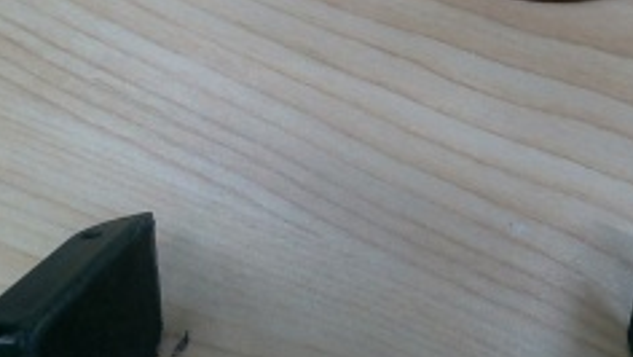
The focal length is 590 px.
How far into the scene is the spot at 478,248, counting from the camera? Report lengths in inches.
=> 4.2 in
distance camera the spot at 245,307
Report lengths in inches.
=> 4.0 in
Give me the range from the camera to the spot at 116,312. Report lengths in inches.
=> 3.0 in
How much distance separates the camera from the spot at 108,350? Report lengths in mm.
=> 73 mm
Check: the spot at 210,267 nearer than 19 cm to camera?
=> yep
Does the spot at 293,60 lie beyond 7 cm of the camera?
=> yep
